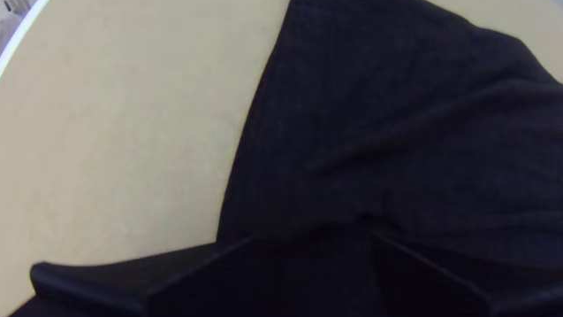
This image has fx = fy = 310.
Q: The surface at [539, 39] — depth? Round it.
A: 9 in.
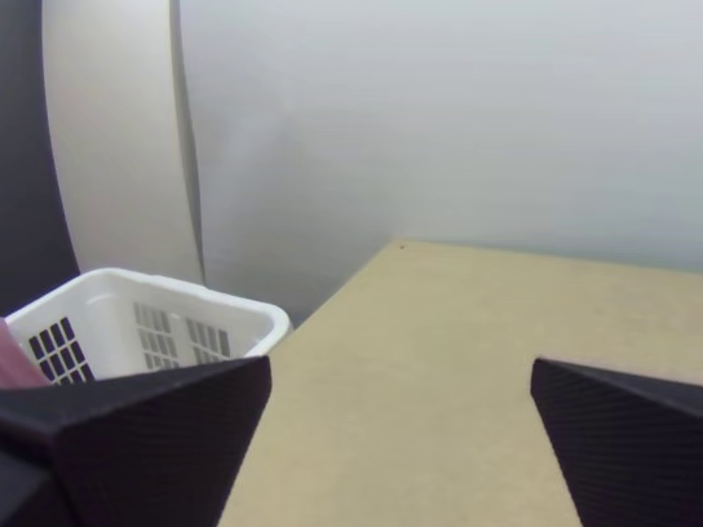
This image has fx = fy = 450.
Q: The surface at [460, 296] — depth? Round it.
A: 18 in.
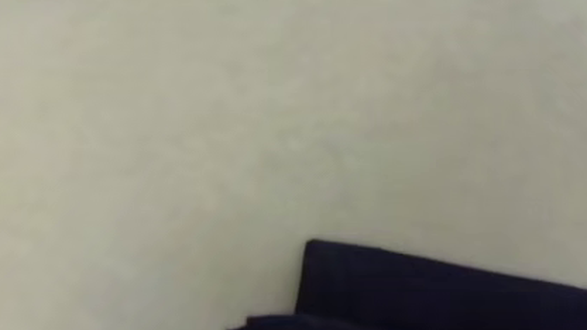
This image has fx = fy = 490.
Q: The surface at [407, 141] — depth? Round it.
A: 8 in.
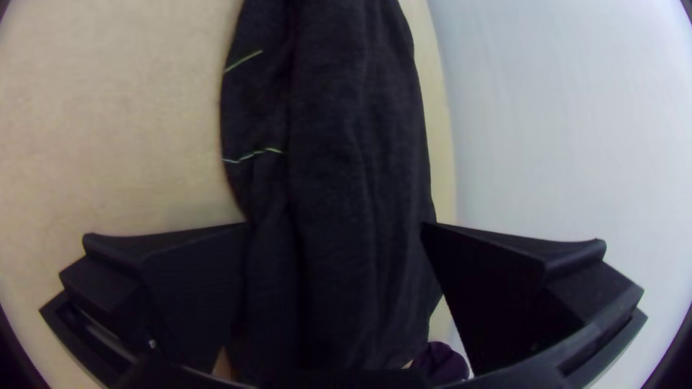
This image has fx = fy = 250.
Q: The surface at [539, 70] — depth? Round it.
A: 12 in.
